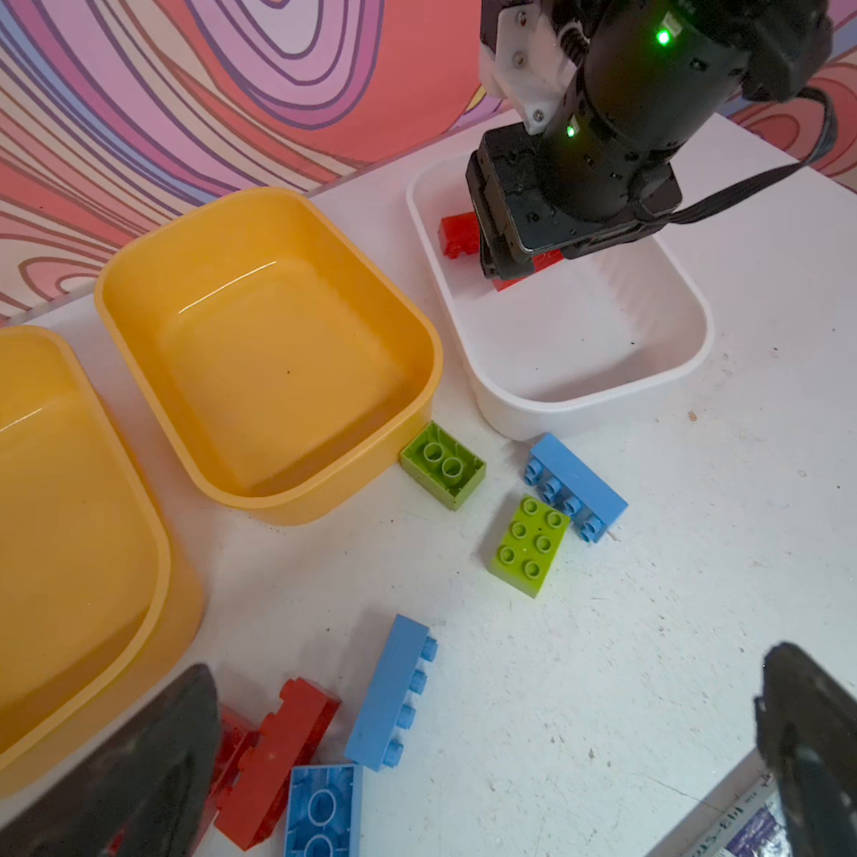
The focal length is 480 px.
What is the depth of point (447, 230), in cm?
40.0
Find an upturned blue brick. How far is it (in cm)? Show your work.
Pixel: (321, 812)
Opposite edges: (288, 810), (361, 810)
Size in the image = 361 - 288 = 73 px
Physical size ~ 3.5 cm
Distance = focal length * physical size / size in the image = 480 * 3.5 / 73 = 23.0 cm
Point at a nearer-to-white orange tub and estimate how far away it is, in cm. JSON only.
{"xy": [281, 506], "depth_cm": 25.7}
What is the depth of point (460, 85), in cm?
53.8
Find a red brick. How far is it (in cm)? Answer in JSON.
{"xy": [274, 755], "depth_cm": 22.9}
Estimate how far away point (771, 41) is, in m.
0.156
